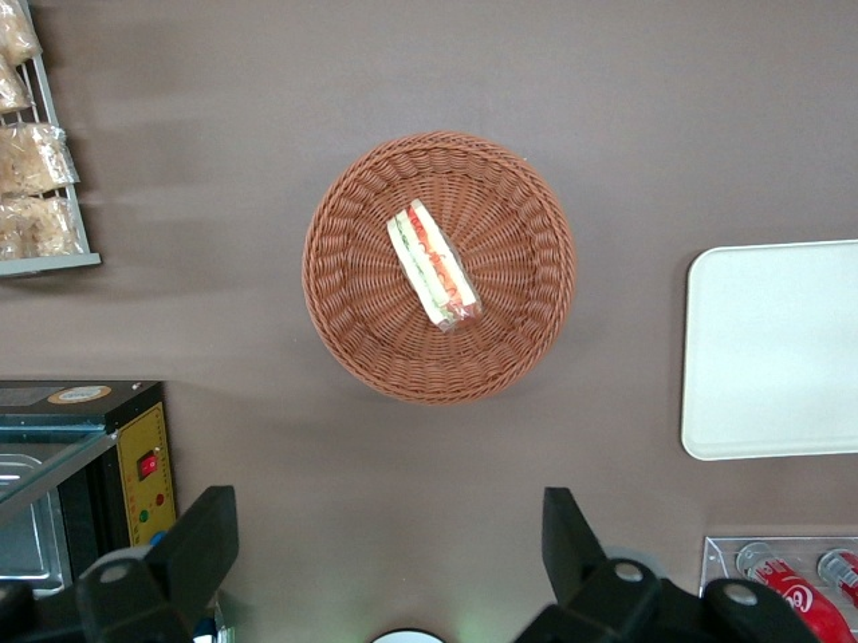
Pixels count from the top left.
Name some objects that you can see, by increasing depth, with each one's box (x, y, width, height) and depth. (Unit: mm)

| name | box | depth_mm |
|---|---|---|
| wrapped sandwich | [387, 200, 96, 132] | 515 |
| black yellow toaster oven | [0, 380, 176, 215] | 522 |
| packaged bread | [0, 123, 78, 73] | 549 |
| packaged bread | [0, 209, 25, 51] | 553 |
| gray metal rack | [0, 0, 101, 277] | 566 |
| packaged bread | [0, 197, 83, 59] | 567 |
| brown wicker basket | [303, 131, 272, 274] | 589 |
| white tray | [682, 240, 176, 219] | 629 |
| red soda bottle | [736, 543, 119, 100] | 657 |

